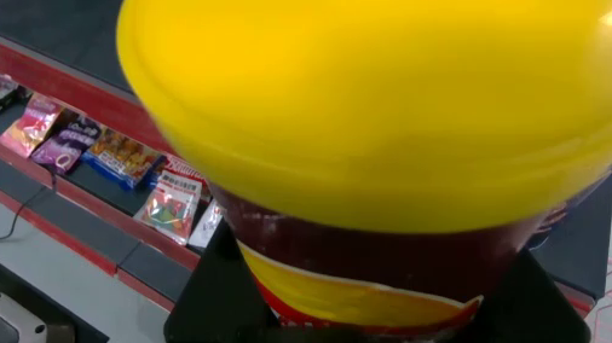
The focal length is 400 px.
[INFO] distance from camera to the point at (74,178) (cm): 87.7
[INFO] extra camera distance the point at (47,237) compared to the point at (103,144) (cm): 45.2
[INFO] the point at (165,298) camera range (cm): 115.7
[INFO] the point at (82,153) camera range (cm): 89.9
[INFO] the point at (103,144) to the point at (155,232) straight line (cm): 25.0
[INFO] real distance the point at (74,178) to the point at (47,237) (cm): 60.6
